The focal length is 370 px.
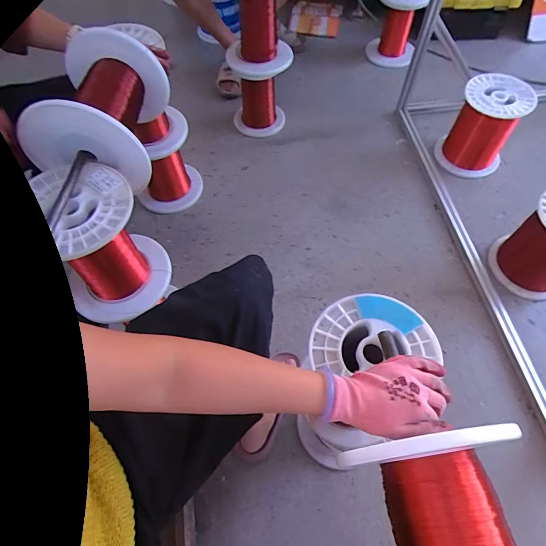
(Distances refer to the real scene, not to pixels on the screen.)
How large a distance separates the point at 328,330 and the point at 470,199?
36.36 inches

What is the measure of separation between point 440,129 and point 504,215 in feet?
1.262

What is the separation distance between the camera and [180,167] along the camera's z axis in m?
1.133

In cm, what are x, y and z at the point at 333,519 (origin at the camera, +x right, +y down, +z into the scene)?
(12.6, 50.9, 75.4)

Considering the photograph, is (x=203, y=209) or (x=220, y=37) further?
(x=220, y=37)

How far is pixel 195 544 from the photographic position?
2.414 ft

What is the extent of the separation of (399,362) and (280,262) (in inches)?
25.31

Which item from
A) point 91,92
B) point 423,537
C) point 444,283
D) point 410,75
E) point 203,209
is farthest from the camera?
point 410,75

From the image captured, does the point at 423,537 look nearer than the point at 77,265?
Yes

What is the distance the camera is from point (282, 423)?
0.844 meters

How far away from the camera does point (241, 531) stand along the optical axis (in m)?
0.751

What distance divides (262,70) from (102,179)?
730 mm

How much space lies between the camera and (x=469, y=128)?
3.684ft

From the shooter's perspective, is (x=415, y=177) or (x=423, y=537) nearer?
(x=423, y=537)

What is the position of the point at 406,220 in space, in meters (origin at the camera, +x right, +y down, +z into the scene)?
(0.411, -0.161, 1.125)

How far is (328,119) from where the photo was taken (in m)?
1.397

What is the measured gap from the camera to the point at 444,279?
3.322 feet

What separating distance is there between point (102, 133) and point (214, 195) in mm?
589

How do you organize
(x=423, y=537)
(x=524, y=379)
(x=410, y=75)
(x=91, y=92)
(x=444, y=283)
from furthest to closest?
(x=410, y=75) → (x=444, y=283) → (x=524, y=379) → (x=91, y=92) → (x=423, y=537)

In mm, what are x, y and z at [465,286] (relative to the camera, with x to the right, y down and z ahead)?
(533, 36, 1010)

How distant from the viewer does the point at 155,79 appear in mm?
768

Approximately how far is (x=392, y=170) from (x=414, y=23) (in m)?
0.596

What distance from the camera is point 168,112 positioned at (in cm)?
103.1
